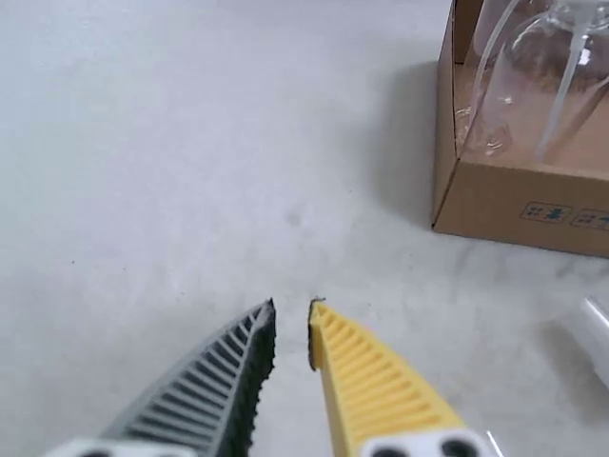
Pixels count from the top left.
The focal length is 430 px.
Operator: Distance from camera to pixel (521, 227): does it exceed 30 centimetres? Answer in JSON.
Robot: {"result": false}
